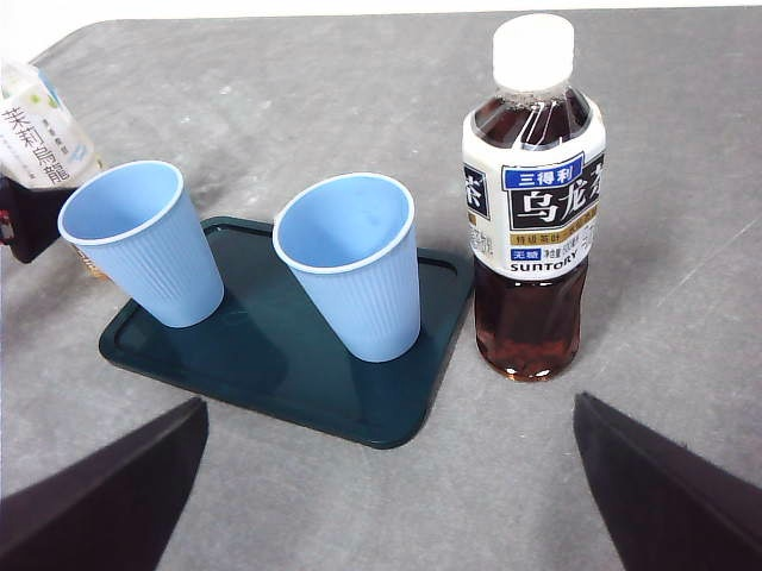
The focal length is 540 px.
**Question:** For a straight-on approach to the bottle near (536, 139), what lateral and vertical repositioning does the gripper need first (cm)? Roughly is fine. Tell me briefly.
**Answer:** Roughly 6 centimeters to the right and 5 centimeters up.

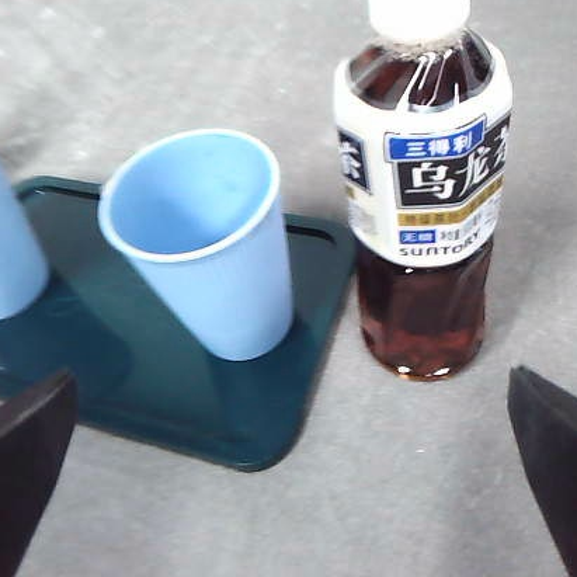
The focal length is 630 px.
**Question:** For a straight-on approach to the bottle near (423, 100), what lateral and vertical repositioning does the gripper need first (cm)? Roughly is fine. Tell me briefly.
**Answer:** Roughly 4 centimeters to the right and 4 centimeters up.

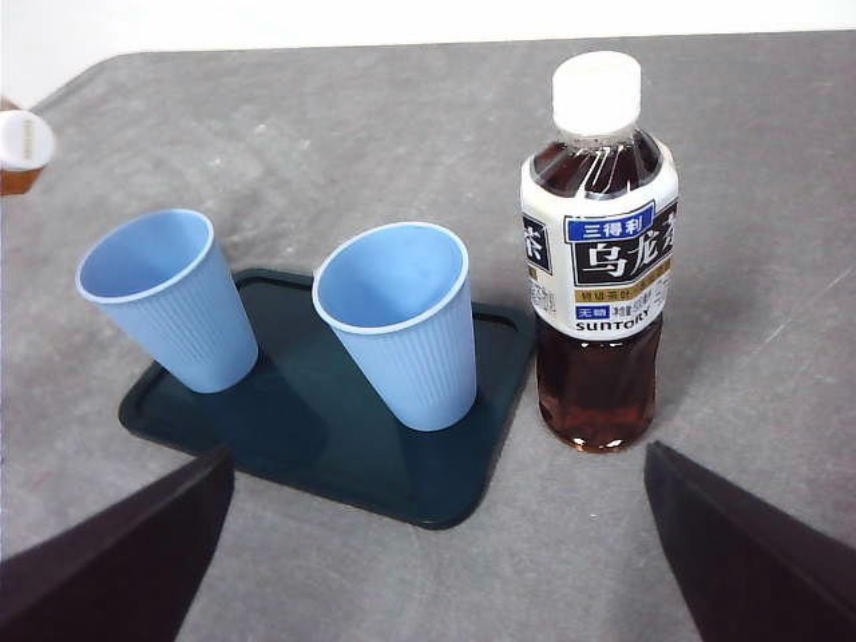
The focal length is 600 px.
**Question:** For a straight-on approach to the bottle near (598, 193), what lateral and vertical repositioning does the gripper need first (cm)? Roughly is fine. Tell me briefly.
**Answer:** Roughly 6 centimeters to the right and 4 centimeters up.

